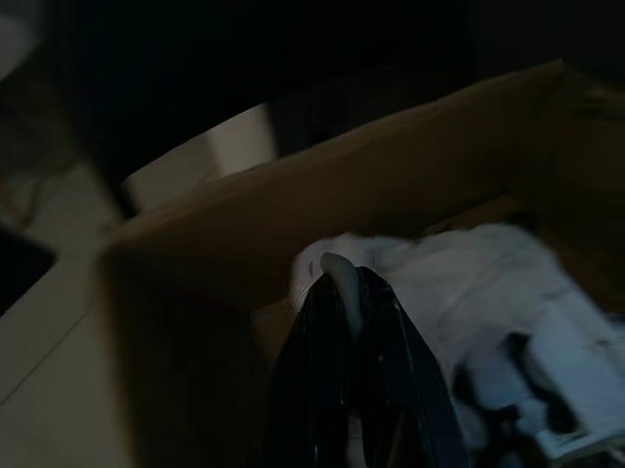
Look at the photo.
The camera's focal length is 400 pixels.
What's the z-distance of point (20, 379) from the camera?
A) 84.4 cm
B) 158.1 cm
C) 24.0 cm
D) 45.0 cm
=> A
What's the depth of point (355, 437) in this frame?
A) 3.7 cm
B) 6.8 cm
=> B
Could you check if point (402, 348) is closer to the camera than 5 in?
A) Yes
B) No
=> A
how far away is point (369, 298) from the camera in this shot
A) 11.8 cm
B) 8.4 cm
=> B
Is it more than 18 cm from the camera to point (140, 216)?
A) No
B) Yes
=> B
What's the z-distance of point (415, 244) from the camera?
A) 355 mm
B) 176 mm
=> A
